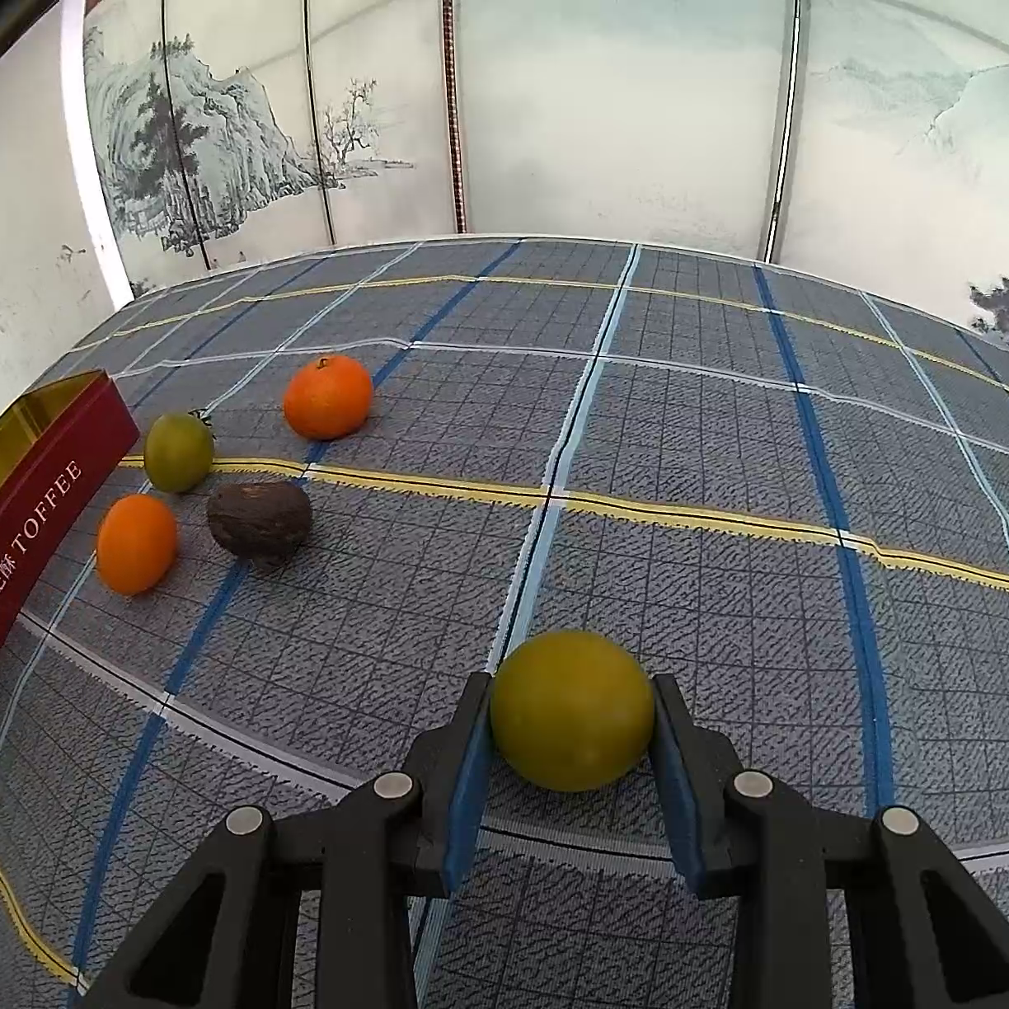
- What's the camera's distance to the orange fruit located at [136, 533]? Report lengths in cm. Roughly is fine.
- 13 cm
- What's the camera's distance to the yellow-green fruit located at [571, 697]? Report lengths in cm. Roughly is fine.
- 10 cm
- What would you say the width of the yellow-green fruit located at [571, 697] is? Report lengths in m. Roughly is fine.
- 0.03 m
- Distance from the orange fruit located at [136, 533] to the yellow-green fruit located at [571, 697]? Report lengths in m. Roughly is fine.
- 0.16 m
